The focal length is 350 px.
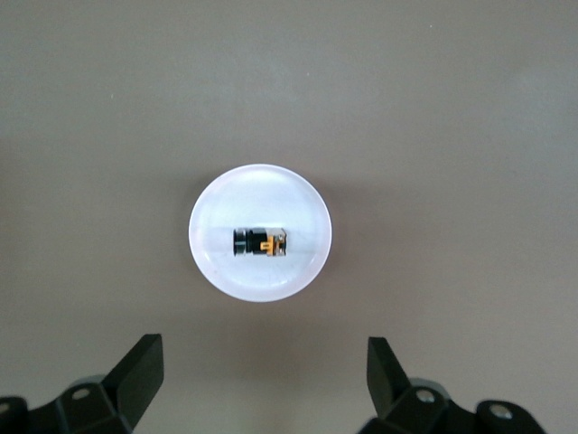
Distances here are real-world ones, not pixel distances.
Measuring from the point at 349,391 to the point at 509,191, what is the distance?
1.226 ft

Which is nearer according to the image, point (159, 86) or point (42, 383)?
point (159, 86)

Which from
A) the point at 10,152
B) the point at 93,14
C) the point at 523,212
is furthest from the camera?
the point at 523,212

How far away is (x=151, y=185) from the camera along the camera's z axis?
452 millimetres

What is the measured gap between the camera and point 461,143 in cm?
45.8

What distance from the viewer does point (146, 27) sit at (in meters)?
0.410

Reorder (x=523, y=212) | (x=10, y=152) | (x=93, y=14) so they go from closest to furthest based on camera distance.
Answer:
(x=93, y=14) < (x=10, y=152) < (x=523, y=212)

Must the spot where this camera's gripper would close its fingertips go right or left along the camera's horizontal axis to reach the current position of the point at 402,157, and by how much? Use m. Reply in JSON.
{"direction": "right", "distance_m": 0.157}

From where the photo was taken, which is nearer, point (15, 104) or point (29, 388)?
point (15, 104)

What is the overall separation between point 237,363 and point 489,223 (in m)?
0.413

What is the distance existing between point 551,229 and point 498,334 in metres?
0.172

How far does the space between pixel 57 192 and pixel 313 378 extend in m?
0.441

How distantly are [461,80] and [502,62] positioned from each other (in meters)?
0.055

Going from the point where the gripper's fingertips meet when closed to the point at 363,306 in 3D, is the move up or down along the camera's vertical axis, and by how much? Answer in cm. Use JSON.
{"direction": "down", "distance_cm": 6.8}

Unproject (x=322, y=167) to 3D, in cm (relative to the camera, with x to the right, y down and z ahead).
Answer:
(4.1, -6.6, 45.7)

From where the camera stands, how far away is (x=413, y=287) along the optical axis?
0.500 m

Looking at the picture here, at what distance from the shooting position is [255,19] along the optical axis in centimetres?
41.3

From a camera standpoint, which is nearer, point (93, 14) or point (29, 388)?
point (93, 14)

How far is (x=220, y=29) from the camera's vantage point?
414 millimetres

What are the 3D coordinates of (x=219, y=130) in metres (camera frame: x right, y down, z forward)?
(-0.091, -0.111, 0.440)

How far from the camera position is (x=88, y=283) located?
1.565ft

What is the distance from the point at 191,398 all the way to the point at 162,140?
1.243ft

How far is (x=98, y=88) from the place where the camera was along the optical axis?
0.422 metres

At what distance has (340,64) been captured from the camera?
0.429 m

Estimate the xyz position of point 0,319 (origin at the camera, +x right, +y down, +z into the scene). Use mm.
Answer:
(-404, 141, 482)

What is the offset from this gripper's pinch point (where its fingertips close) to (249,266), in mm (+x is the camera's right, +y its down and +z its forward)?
(-46, 6, 317)

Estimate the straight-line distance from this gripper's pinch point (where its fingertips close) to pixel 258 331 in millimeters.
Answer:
358
